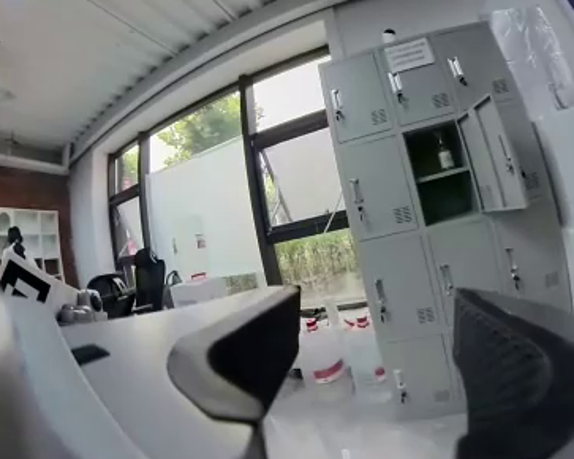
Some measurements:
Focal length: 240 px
Distance of the point at [294, 157] from camera < 100cm? Yes or no?
No
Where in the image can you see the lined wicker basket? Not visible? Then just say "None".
None
what depth is the point at [219, 293] at
Give it in cm.
193cm
Has the open locker got more than 50cm of space between it and the camera? Yes or no? Not visible? Then just say "None".
Yes
